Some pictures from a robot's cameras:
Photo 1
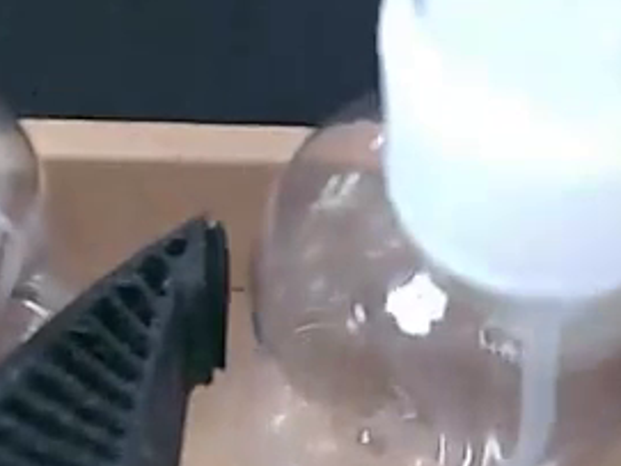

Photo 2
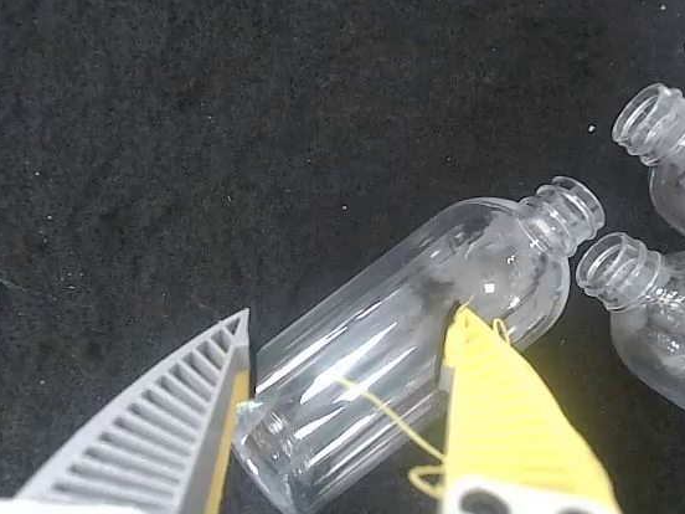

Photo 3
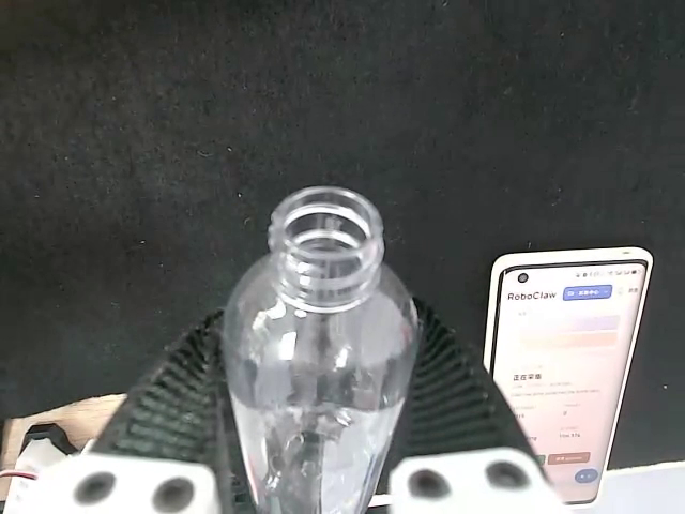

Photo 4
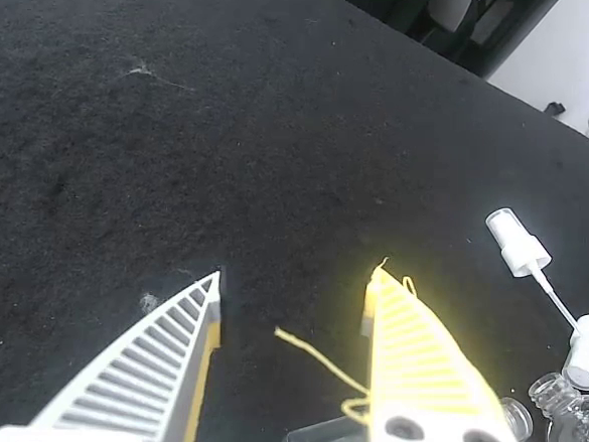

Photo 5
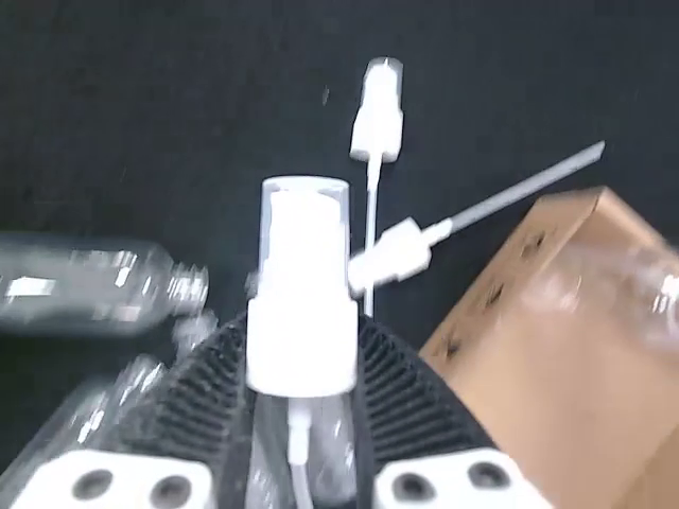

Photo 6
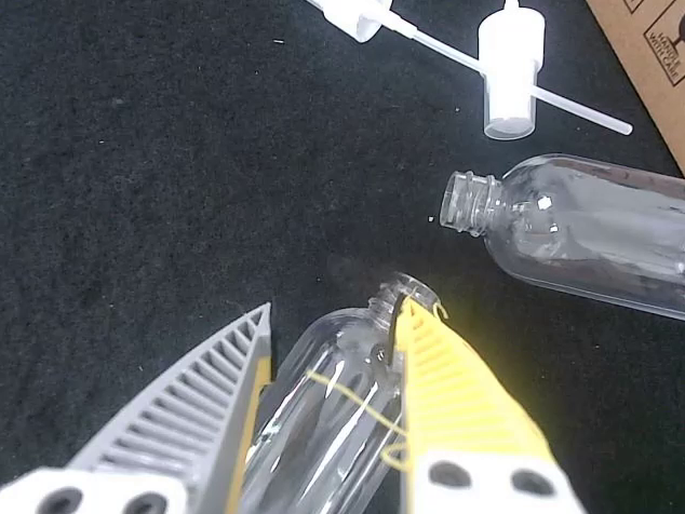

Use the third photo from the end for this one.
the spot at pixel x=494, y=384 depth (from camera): 0.240m
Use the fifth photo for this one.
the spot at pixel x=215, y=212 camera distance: 0.237m
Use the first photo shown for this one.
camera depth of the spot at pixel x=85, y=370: 0.105m
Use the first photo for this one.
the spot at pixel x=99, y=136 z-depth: 0.148m
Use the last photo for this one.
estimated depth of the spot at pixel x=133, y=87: 0.193m
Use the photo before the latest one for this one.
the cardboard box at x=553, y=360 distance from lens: 0.262m
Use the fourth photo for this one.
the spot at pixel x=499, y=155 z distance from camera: 0.367m
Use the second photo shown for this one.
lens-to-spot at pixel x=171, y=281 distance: 0.167m
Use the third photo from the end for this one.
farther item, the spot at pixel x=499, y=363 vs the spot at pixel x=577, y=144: The spot at pixel x=577, y=144
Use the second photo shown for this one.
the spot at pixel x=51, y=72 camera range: 0.164m
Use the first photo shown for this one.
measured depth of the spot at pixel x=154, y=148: 0.148m
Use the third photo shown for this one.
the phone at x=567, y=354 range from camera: 0.255m
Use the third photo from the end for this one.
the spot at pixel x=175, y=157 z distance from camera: 0.252m
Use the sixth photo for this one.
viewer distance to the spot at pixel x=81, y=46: 0.198m
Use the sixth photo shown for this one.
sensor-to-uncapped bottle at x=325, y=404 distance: 0.151m
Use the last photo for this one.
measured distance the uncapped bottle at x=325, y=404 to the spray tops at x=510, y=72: 0.134m
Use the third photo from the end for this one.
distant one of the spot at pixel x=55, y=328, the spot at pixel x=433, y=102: The spot at pixel x=433, y=102
